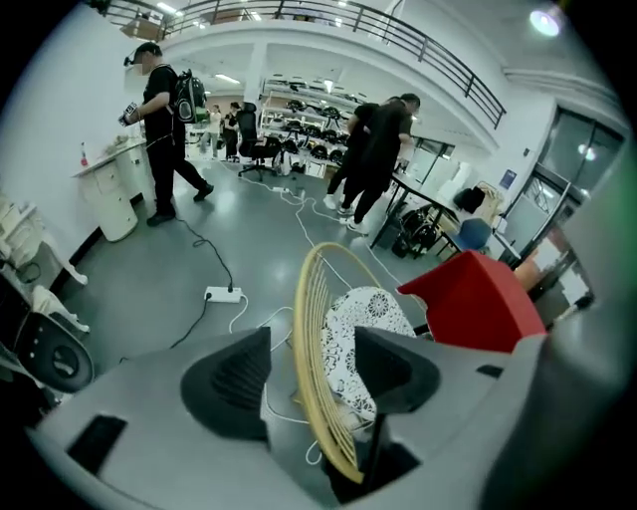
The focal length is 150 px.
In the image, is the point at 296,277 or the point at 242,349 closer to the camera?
the point at 242,349

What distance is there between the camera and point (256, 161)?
7.099ft

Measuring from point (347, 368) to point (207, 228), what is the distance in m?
1.47

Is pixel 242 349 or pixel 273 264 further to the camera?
pixel 273 264

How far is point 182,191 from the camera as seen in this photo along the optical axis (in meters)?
1.51

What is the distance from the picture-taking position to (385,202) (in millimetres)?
2747

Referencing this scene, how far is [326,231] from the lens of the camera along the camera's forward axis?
157.4cm

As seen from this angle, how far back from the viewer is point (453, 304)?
0.49 metres

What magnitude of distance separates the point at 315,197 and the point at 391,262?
1.38m

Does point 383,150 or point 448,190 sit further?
point 448,190

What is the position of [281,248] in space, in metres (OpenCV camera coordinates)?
(-0.296, -0.055, 1.236)

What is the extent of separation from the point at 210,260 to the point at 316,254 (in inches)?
41.56

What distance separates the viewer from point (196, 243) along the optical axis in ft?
3.40

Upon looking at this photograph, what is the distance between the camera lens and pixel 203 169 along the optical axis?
2.09 m

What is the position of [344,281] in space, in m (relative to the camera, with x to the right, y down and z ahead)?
(0.223, 0.207, 1.152)

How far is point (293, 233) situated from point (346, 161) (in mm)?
1139

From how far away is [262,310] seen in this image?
83.8 centimetres

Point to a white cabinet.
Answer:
(109, 189)
